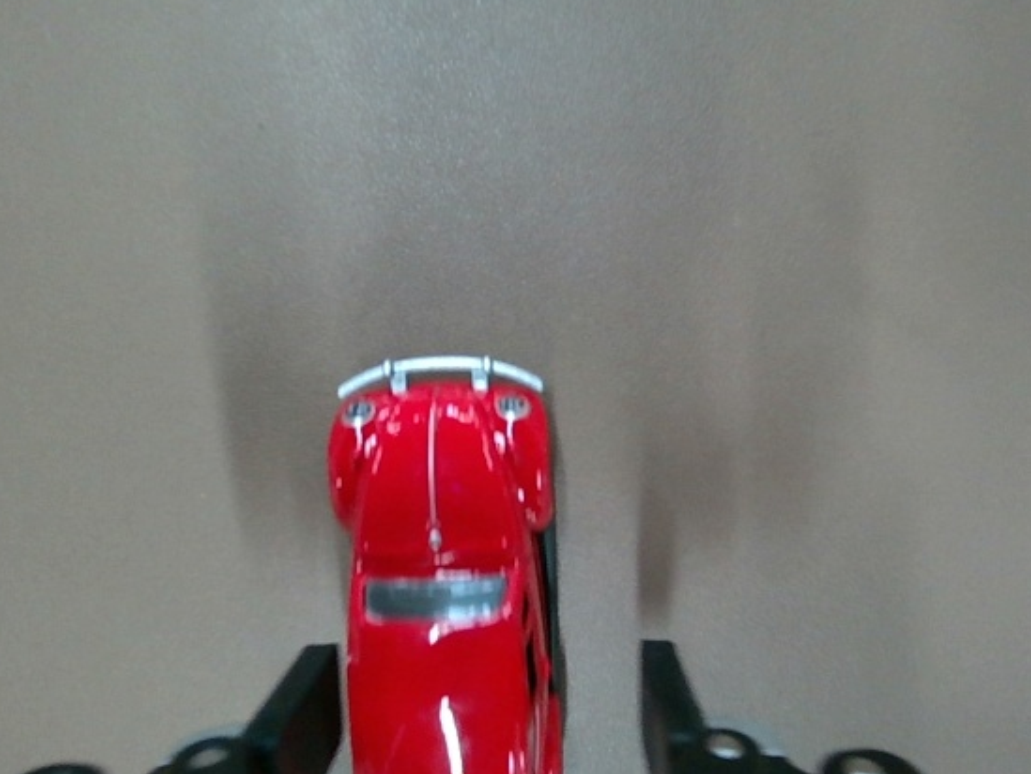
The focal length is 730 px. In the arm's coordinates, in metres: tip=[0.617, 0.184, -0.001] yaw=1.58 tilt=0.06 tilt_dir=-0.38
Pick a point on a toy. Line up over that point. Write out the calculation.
Toy: pixel (438, 457)
Spot straight below the gripper: (491, 674)
Gap right in the picture: about -0.006 m
Gap up in the picture: about 0.055 m
Picture right, in the arm's axes = (cos(yaw), sin(yaw)) = (cos(1.58), sin(1.58)) = (-0.009, 1.000)
Picture up, in the arm's axes = (-sin(yaw), cos(yaw)) = (-1.000, -0.009)
Move = gap right * picture right + gap up * picture up = -0.006 * (-0.009, 1.000) + 0.055 * (-1.000, -0.009) = (-0.055, -0.006) m
New position = tip + move = (0.617, 0.184) + (-0.055, -0.006) = (0.562, 0.178) m
Distance to move = sqrt((-0.055)^2 + (-0.006)^2) = 0.055 m
Lined up before the move (within 0.02 m)? 0.055 >= 0.02, so no
